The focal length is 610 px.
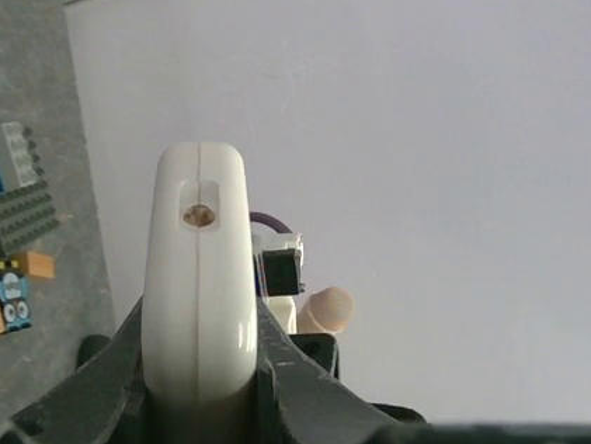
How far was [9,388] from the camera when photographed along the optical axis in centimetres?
54.8

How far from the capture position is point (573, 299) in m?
0.844

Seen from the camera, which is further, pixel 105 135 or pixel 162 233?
pixel 105 135

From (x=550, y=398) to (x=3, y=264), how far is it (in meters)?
0.702

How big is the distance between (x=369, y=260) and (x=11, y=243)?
0.487 metres

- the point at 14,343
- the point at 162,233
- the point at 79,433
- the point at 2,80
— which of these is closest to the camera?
the point at 79,433

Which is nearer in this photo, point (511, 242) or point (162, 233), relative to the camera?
point (162, 233)

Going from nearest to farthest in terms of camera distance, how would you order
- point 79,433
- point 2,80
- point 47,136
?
point 79,433 → point 2,80 → point 47,136

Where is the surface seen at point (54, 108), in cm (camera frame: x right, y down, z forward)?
(-32.2, -15.1, 77.2)

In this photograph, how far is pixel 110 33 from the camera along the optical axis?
0.940 m

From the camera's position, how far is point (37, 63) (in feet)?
2.454

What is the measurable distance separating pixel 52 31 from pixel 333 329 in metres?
0.562

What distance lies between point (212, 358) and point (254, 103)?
0.853m

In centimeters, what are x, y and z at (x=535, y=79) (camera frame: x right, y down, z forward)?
(32.0, -19.3, 87.1)

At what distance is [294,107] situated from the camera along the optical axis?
0.903 m

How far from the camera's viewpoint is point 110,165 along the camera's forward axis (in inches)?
36.27

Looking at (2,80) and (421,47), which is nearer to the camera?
(2,80)

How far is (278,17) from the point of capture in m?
0.915

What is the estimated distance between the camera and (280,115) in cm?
90.3

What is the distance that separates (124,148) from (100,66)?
0.141 meters

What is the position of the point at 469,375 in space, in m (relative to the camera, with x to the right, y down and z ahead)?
(0.230, 0.208, 0.850)

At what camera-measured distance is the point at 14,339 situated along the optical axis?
1.885 feet

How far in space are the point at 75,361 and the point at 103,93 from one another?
440 millimetres
